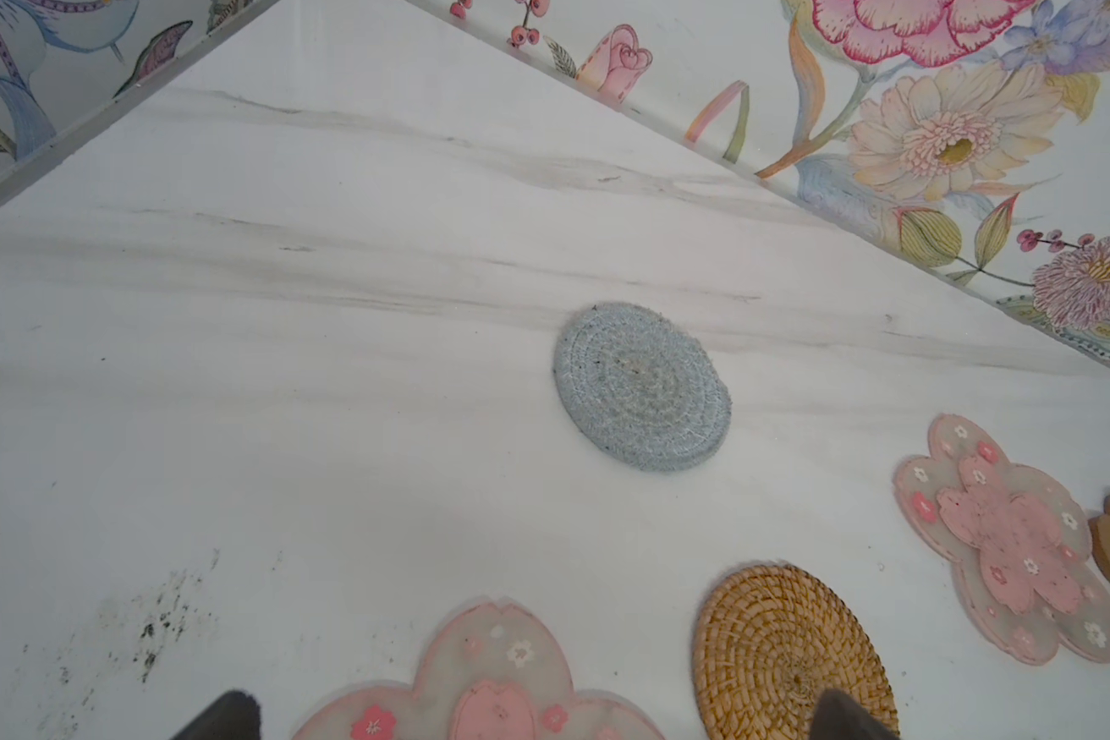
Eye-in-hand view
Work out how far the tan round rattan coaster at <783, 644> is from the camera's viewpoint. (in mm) Roughly 279 mm from the viewpoint.
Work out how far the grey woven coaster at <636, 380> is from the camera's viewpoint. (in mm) Roughly 336 mm from the viewpoint.
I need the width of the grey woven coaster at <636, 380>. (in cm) It measures about 10.9 cm.
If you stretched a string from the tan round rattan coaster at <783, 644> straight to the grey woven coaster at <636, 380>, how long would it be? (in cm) Roughly 14.9 cm.
